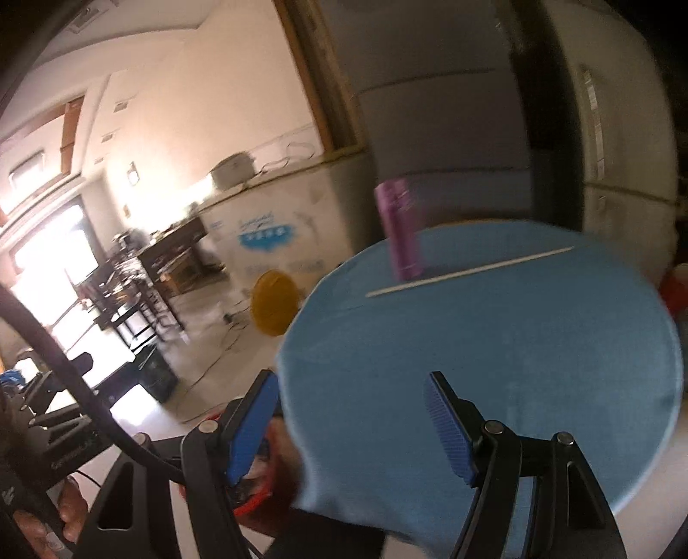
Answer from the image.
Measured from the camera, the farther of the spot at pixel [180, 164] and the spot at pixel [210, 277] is the spot at pixel [210, 277].
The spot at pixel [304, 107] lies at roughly 1.41 m from the camera.
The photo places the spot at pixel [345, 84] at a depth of 1.25 m.
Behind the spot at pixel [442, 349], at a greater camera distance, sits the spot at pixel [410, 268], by 0.17 m.
